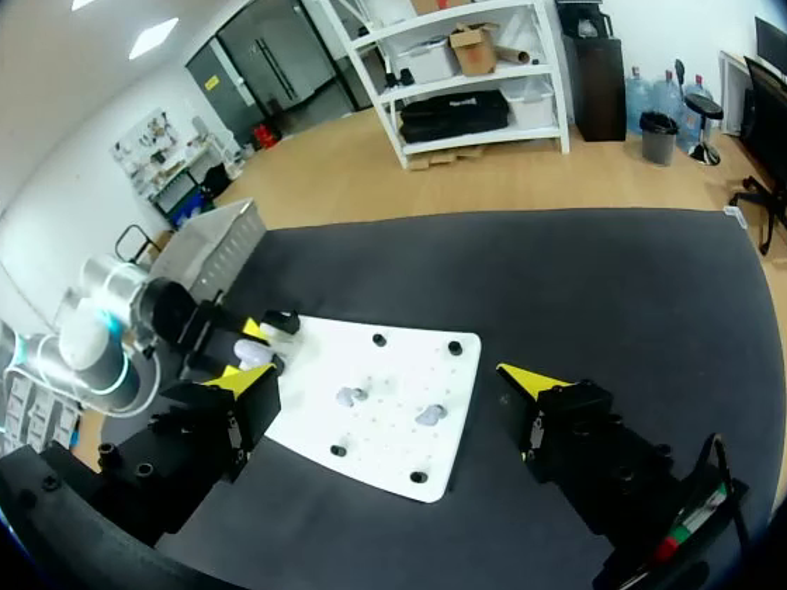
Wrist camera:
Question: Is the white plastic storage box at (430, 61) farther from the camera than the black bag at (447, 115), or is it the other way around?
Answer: The black bag is the more distant one.

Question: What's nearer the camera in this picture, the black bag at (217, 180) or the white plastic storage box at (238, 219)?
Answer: The white plastic storage box is closer to the camera.

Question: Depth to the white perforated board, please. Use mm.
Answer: Roughly 258mm.

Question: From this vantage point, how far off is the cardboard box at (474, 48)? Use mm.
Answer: It's 1220mm away.

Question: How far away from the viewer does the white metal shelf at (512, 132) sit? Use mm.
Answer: I'd say 1685mm.

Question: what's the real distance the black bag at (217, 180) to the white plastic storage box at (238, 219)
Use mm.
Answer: About 4176mm, straight-line.

